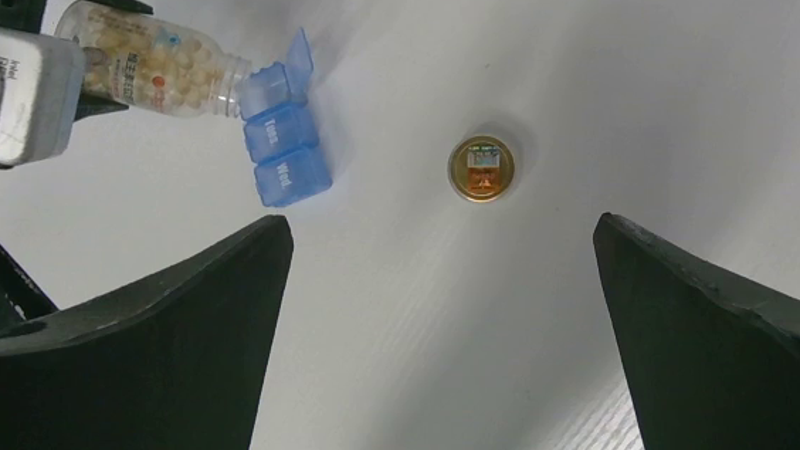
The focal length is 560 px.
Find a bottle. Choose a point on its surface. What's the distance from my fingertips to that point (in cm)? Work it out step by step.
Where the fingertips would meet: pixel (441, 227), depth: about 14.9 cm
Bottle: pixel (153, 64), depth: about 29.1 cm
Ahead = object depth - fingertip depth = 29.1 - 14.9 = 14.2 cm
Right of the fingertips: about -15.4 cm
Down from the fingertips: about -6.9 cm
Total distance = sqrt(ahead^2 + right^2 + down^2) = sqrt(14.2^2 + (-15.4)^2 + (-6.9)^2) = 22.1 cm
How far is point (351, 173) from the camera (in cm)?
34.4
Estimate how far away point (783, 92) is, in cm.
27.6
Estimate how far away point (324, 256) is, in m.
0.343
